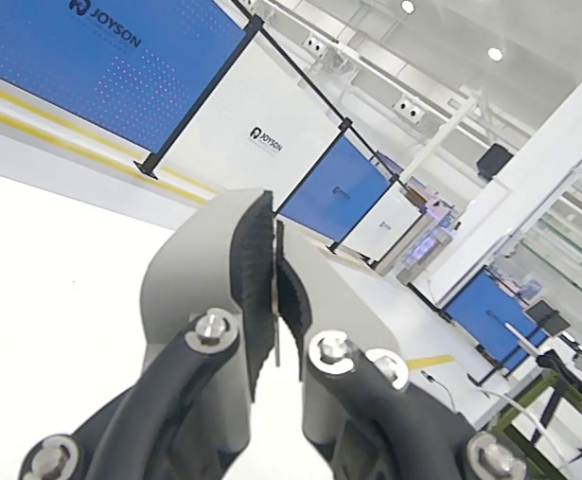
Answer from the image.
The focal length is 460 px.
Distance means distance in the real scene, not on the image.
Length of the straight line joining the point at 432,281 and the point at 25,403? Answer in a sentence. As the crow flies, the point at 432,281 to the point at 25,403 is 7.22m.
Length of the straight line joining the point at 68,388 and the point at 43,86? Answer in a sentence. As the crow flies, the point at 68,388 to the point at 43,86 is 2.31m.
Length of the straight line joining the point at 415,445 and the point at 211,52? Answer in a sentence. As the crow flies, the point at 415,445 to the point at 211,52 is 2.84m.
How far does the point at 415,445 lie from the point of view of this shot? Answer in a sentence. Looking through the camera, the point at 415,445 is about 0.08m away.
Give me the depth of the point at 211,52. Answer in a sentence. From the lens, the point at 211,52 is about 2.64m away.
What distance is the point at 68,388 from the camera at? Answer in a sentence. The point at 68,388 lies at roughly 0.36m from the camera.
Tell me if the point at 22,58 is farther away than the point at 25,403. yes
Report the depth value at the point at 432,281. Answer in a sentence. The distance from the camera to the point at 432,281 is 7.11m.
